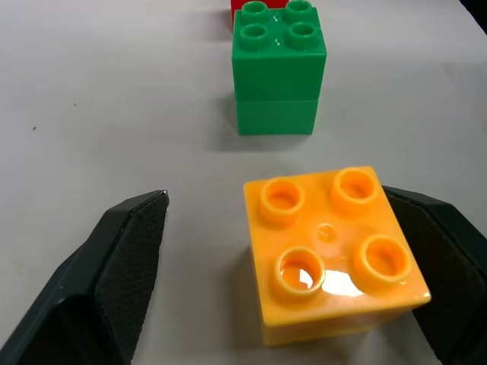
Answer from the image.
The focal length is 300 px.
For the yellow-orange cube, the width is 1.3 inches.
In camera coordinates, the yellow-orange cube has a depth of 2.5 inches.
